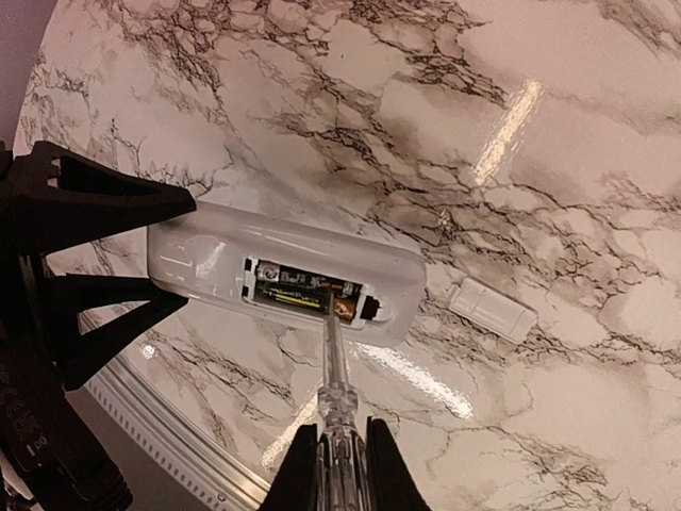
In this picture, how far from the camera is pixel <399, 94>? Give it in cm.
Approximately 21.2 cm.

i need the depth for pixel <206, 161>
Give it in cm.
It's roughly 26.8 cm from the lens.

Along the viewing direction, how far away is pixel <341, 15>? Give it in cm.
Depth: 21.3 cm.

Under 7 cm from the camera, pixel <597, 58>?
no

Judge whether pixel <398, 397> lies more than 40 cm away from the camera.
no

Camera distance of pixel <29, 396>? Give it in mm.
It's 66 mm away.

